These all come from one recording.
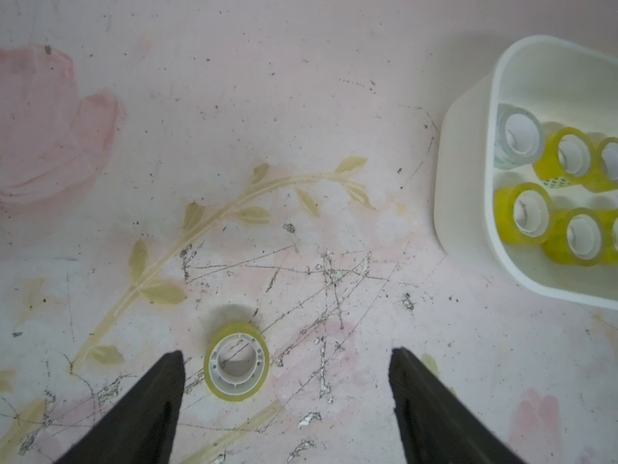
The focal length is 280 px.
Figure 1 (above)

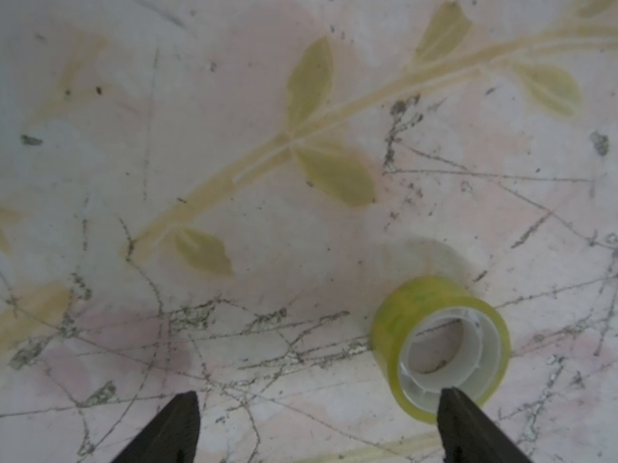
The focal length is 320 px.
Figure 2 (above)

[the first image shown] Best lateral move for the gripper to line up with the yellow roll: right.
